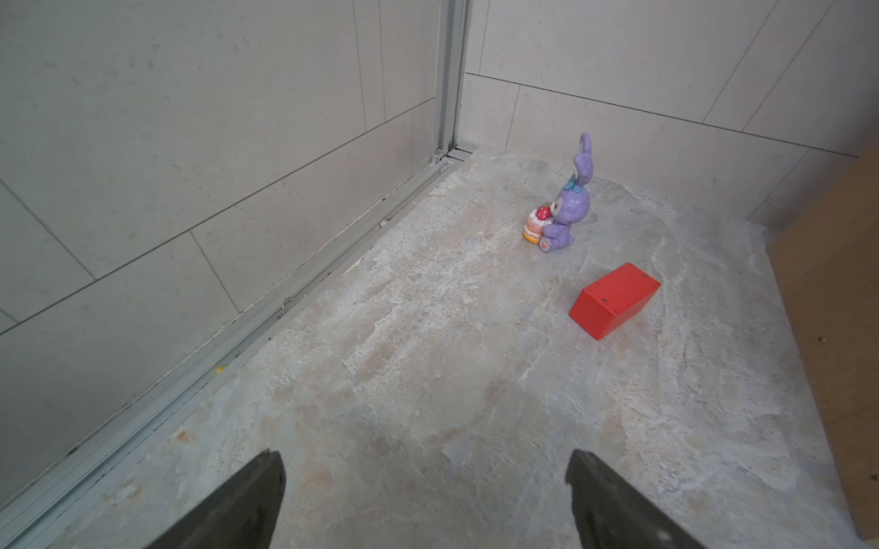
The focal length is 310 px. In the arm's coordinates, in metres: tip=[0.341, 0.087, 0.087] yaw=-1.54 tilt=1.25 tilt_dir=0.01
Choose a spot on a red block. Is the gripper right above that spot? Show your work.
Red block: at (611, 300)
Spot straight below the gripper: (419, 518)
Gap right in the image ≈ 0.132 m
Gap up in the image ≈ 0.113 m
Image right, in the arm's axes = (cos(yaw), sin(yaw)) = (cos(-1.54), sin(-1.54)) = (0.031, -1.000)
Image up, in the arm's axes = (-sin(yaw), cos(yaw)) = (1.000, 0.031)
Move = gap right · image right + gap up · image up = 0.132 · (0.031, -1.000) + 0.113 · (1.000, 0.031) = (0.117, -0.128) m
Target = tip + move = (0.341, 0.087) + (0.117, -0.128) = (0.458, -0.041) m
Length of the move = √(0.117² + (-0.128)²) = 0.173 m
Lined up (within 0.02 m)? 0.173 ≥ 0.02, so no
